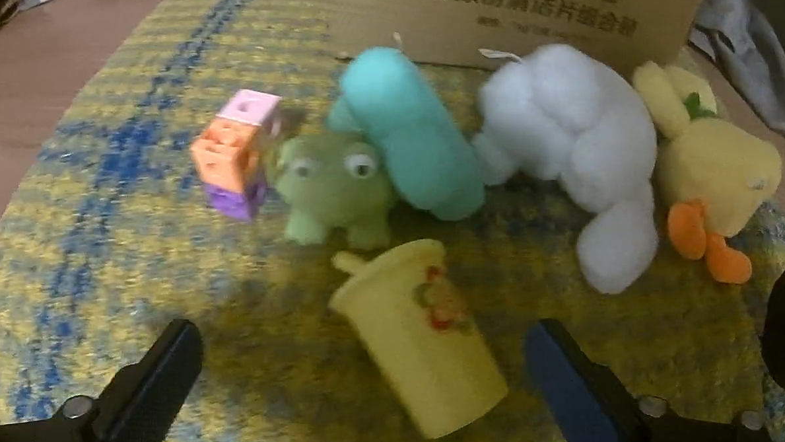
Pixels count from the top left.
Input: Suppose the yellow cup got nudged directly toward the white plush at (564, 117). Would it move to the left or right in the image?
1) right 2) left
Output: 1)
Input: If the image were flipped vertically, which would be further left, the yellow cup or the white plush at (564, 117)?
1) the yellow cup 2) the white plush
Output: 1)
